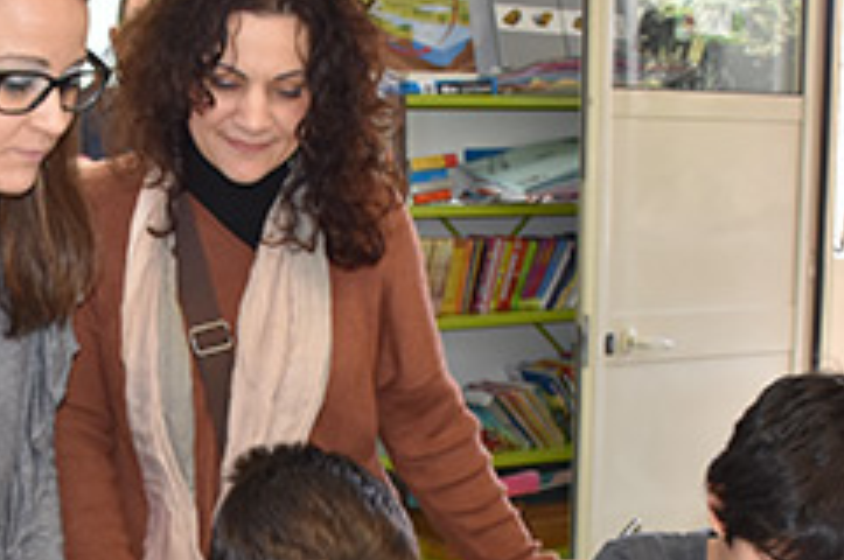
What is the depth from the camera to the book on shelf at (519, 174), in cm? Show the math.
Opposite edges: (457, 178), (581, 168)
Real span parallel to the image plane ≈ 38.5 cm
Span in pixels = √((581 - 457)² + (178 - 168)²) = 124 px
Focal length ≈ 1590 px
Depth = focal length · real span / span in pixels = 1590 · 38.5 / 124 = 493.7 cm
